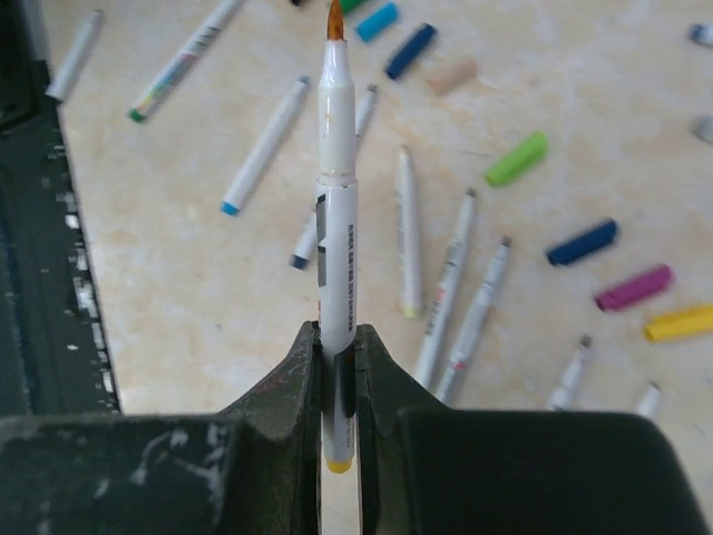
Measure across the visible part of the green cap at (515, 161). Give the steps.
Actual size ~ 4.3 cm
Endpoints: (488, 183), (546, 139)
Apparent size = sqrt((546 - 488)**2 + (183 - 139)**2) = 73 px
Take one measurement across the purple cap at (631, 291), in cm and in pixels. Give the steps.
Actual size ~ 4.4 cm
Endpoints: (599, 307), (672, 272)
Apparent size = sqrt((672 - 599)**2 + (307 - 272)**2) = 81 px
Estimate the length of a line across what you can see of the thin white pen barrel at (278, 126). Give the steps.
Actual size ~ 10.3 cm
Endpoints: (231, 205), (306, 81)
Apparent size = sqrt((306 - 231)**2 + (205 - 81)**2) = 145 px
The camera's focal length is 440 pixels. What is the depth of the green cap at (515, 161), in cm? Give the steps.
Depth = focal length * actual size / apparent size = 440 * 4.3 / 73 = 25.9 cm
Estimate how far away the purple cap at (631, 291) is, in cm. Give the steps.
Depth = focal length * actual size / apparent size = 440 * 4.4 / 81 = 23.9 cm
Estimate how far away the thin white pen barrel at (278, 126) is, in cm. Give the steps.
Depth = focal length * actual size / apparent size = 440 * 10.3 / 145 = 31.3 cm
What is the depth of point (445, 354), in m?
0.267
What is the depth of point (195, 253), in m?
0.309
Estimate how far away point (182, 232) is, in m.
0.313
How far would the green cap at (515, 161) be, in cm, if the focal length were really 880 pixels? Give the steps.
Depth = focal length * actual size / apparent size = 880 * 4.3 / 73 = 51.8 cm
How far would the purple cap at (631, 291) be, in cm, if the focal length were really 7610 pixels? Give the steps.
Depth = focal length * actual size / apparent size = 7610 * 4.4 / 81 = 413.4 cm
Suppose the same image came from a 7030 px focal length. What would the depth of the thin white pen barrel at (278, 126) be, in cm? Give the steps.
Depth = focal length * actual size / apparent size = 7030 * 10.3 / 145 = 499.4 cm
